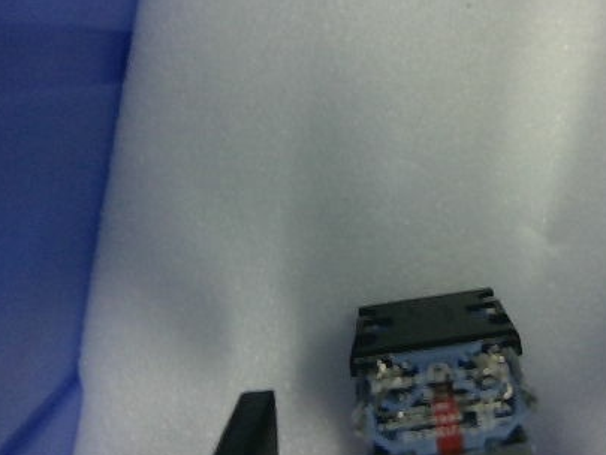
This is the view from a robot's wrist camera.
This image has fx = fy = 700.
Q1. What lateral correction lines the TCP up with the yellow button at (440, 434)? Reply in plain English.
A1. With respect to the gripper tips, the lateral displacement of the yellow button at (440, 434) is 0.2 cm left.

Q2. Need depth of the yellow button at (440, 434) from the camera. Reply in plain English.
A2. In camera coordinates, the yellow button at (440, 434) has a depth of 13.8 cm.

